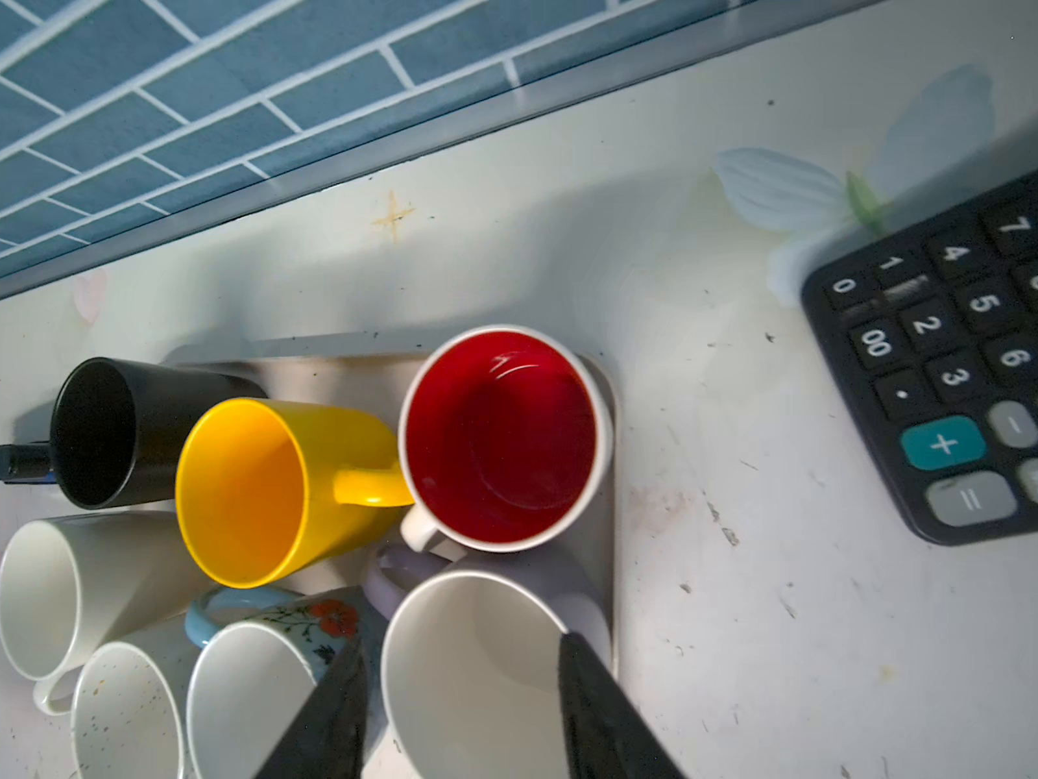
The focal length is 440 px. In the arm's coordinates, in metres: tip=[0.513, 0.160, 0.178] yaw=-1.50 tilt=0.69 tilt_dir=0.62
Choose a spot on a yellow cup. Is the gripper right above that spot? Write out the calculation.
Yellow cup: pixel (272, 447)
Where the gripper would land: (568, 535)
Error right in the picture ≈ -0.158 m
Error up in the picture ≈ 0.044 m
Picture right, in the arm's axes = (cos(yaw), sin(yaw)) = (cos(-1.50), sin(-1.50)) = (0.071, -0.997)
Picture up, in the arm's axes = (-sin(yaw), cos(yaw)) = (0.997, 0.071)
Move = error right × picture right + error up × picture up = -0.158 × (0.071, -0.997) + 0.044 × (0.997, 0.071) = (0.033, 0.161) m
New position = tip + move = (0.513, 0.160) + (0.033, 0.161) = (0.546, 0.321) m
Distance to move = √(0.033² + 0.161²) = 0.164 m
Lined up (within 0.02 m)? 0.164 ≥ 0.02, so no
